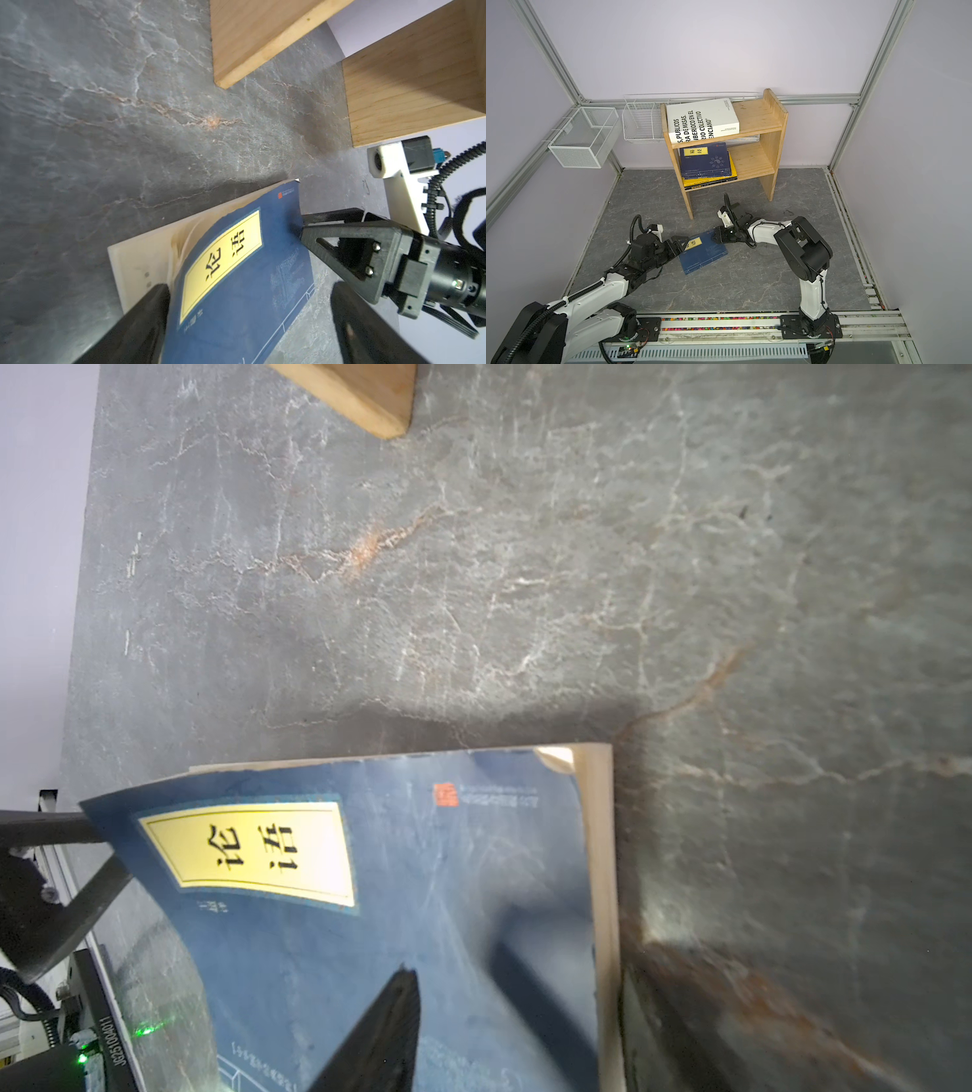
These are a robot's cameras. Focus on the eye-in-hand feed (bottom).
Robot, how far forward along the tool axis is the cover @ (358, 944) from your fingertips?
29 millimetres.
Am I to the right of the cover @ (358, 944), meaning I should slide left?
Yep.
